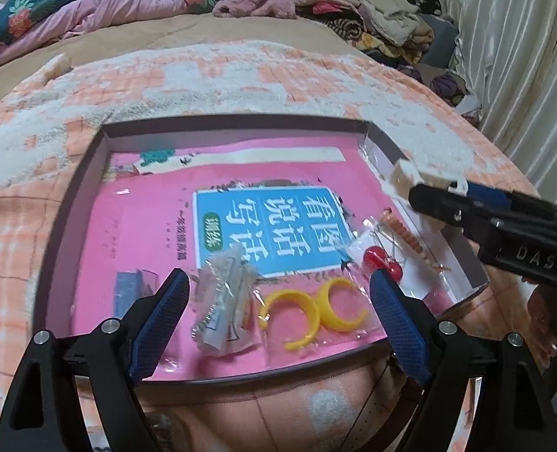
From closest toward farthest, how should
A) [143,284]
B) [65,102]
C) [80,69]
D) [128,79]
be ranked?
[143,284] → [65,102] → [128,79] → [80,69]

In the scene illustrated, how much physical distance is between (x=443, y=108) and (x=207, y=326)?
629 mm

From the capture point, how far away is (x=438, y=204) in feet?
0.444

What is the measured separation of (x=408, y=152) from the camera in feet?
1.068

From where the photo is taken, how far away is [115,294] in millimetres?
122

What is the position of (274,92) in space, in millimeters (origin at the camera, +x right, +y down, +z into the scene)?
(-6, -210, 384)

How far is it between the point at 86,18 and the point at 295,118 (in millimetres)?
1283

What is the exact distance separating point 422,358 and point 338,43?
3.284 feet

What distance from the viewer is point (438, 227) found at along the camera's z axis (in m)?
0.168

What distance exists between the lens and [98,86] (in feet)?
1.100

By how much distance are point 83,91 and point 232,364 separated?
0.471 m

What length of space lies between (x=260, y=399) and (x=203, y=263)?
0.320 ft

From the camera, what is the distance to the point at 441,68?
132.0 cm

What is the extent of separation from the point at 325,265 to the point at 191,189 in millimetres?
126

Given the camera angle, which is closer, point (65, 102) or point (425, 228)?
point (425, 228)

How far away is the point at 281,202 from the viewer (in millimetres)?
223

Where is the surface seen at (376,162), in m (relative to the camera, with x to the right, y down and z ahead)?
(0.113, -0.072, 0.287)

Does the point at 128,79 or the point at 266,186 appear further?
the point at 128,79

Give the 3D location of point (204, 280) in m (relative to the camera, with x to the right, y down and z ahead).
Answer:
(-0.046, 0.035, 0.161)

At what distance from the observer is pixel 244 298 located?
0.148 metres

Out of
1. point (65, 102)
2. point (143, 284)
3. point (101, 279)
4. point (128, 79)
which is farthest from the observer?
point (128, 79)

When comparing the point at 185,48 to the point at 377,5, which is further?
the point at 377,5

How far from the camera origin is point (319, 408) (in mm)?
129
